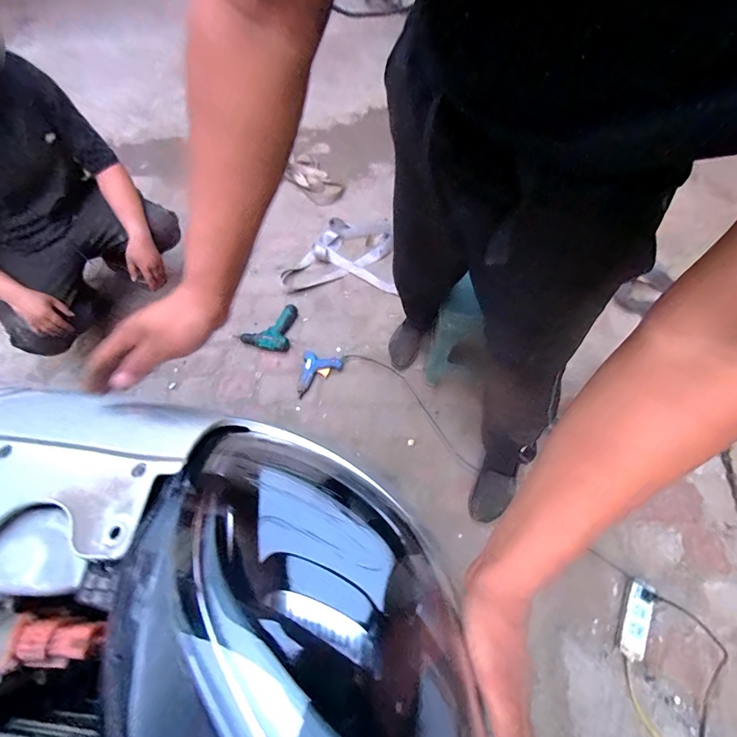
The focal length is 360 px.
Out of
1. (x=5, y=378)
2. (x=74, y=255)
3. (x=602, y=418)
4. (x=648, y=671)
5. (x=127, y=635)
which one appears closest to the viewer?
(x=127, y=635)

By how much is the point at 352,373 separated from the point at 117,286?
95.4 cm

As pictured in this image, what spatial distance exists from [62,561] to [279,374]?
39.36 inches

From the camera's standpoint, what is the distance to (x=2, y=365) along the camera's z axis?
130.4 cm

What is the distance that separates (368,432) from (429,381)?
27.3cm

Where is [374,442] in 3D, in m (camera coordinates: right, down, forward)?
(0.019, 0.237, 1.172)

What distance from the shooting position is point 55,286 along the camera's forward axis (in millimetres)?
1137

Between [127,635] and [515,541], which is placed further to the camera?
[515,541]

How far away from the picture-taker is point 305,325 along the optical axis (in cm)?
139.5

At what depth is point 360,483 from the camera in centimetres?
43.6

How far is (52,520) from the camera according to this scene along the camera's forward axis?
1.085 feet

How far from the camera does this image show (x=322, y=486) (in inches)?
16.21

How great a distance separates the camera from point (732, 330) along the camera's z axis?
0.248 meters

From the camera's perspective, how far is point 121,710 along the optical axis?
20.8 cm

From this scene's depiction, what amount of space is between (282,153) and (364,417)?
3.059ft

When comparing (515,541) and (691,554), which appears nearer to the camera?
(515,541)

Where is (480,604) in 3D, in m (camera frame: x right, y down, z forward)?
(0.092, 0.193, 0.298)

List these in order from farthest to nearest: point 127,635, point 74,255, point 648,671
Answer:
1. point 74,255
2. point 648,671
3. point 127,635

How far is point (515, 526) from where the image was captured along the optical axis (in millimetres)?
321

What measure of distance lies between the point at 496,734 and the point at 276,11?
548 millimetres

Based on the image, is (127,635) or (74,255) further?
(74,255)

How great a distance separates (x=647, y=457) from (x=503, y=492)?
2.672 feet

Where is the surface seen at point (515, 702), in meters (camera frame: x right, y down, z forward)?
(0.105, 0.239, 0.260)
